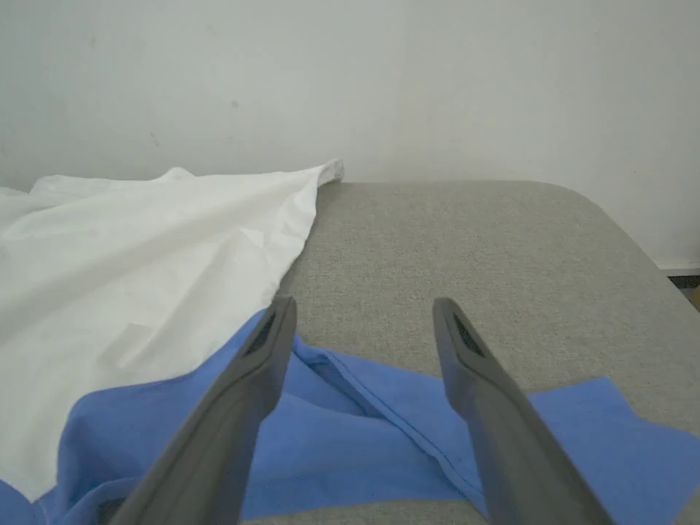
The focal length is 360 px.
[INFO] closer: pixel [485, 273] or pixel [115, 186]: pixel [485, 273]
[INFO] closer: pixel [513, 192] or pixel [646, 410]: pixel [646, 410]
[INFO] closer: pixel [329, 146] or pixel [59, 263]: pixel [59, 263]
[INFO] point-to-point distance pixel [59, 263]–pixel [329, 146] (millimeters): 362
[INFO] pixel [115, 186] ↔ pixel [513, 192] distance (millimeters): 471
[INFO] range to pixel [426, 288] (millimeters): 281
